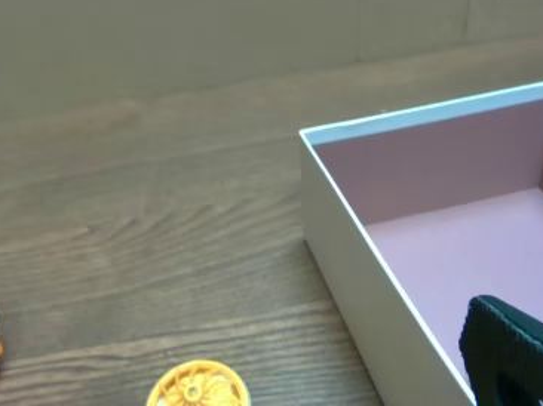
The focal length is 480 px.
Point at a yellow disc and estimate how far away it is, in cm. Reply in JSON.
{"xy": [202, 383], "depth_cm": 23.9}
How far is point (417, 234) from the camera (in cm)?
34.0
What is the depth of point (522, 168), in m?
0.350
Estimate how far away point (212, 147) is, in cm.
48.5
